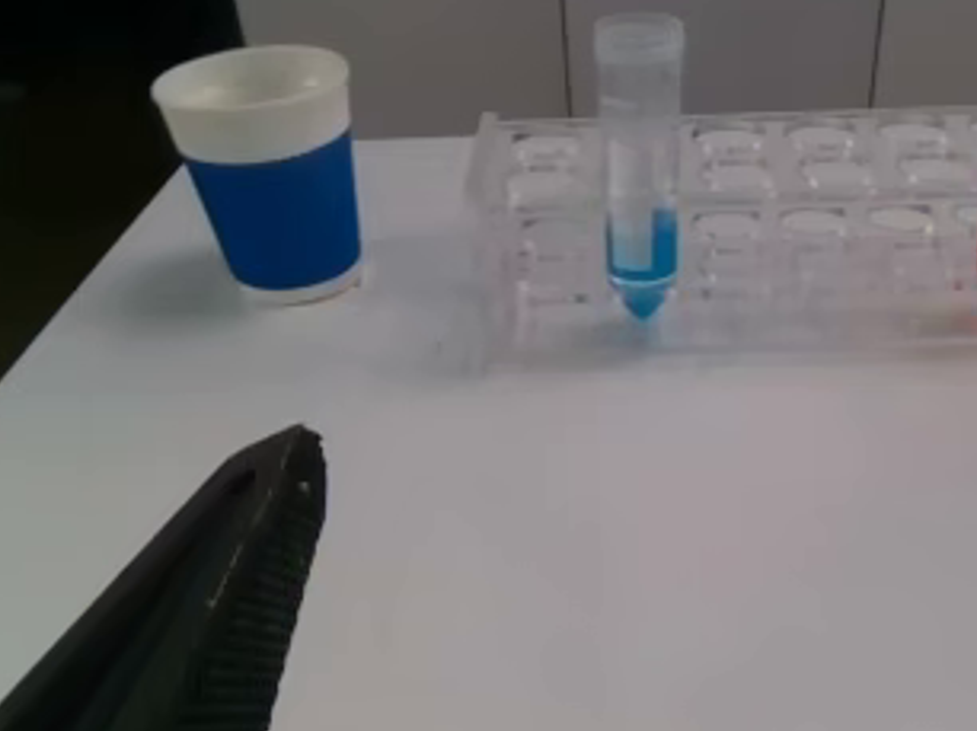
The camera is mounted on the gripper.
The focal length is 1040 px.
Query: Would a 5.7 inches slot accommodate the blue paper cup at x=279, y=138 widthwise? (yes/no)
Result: yes
